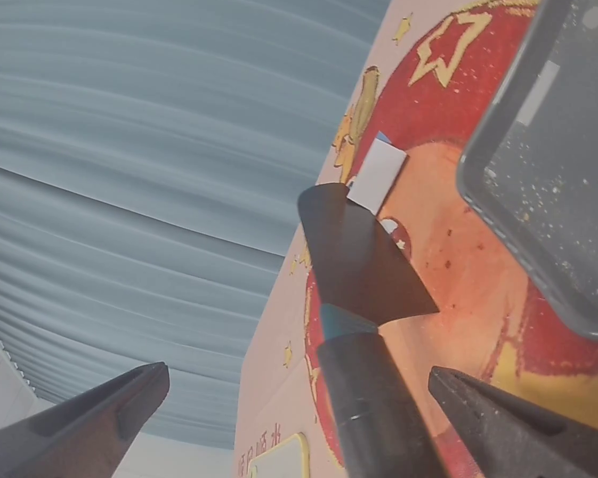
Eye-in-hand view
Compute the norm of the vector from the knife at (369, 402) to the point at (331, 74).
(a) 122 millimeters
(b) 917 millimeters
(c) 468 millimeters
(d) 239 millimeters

b

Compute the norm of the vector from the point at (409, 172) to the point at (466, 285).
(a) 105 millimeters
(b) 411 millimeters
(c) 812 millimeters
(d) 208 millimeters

a

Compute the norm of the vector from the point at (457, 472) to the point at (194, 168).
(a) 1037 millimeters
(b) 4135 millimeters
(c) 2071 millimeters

a

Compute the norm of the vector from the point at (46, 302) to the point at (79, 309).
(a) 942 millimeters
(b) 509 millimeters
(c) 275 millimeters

c

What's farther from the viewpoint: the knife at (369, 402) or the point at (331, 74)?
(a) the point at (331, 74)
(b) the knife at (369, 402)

a

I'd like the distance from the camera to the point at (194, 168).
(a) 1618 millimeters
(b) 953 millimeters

b

